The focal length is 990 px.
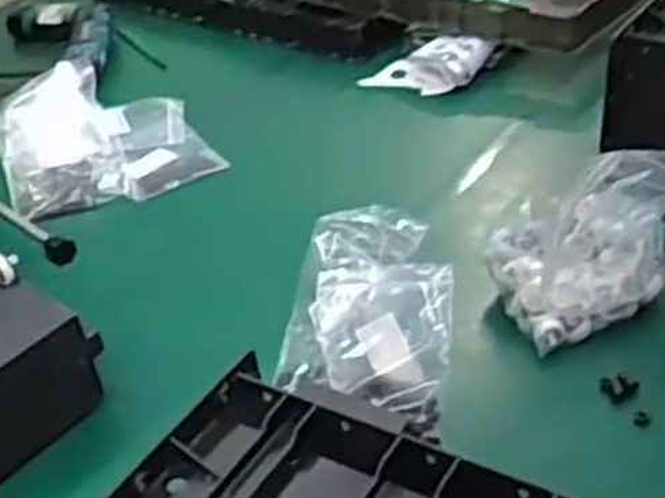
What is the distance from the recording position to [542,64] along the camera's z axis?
1066 millimetres

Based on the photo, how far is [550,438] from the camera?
2.458 feet

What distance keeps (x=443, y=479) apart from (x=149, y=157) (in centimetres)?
61.7

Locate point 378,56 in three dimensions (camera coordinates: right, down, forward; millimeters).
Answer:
(52, -213, 1138)

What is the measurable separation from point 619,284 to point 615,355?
0.050 m

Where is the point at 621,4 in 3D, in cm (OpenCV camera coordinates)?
(28.5, -23.8, 100.2)

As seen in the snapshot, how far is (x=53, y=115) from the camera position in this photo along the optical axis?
1042 millimetres

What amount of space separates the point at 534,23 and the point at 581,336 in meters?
0.459

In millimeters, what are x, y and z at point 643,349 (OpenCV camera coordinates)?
(216, 70, 680)

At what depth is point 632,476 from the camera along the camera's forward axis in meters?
0.667

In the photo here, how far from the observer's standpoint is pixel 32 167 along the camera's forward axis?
0.987 m

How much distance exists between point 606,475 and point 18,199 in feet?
1.983

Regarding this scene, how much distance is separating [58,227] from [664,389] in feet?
1.785

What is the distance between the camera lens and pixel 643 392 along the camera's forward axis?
0.653 metres

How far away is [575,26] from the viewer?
106.2 centimetres

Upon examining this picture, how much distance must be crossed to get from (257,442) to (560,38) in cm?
68.1

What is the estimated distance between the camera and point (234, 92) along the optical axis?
1.159 metres

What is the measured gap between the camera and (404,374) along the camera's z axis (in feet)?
2.184
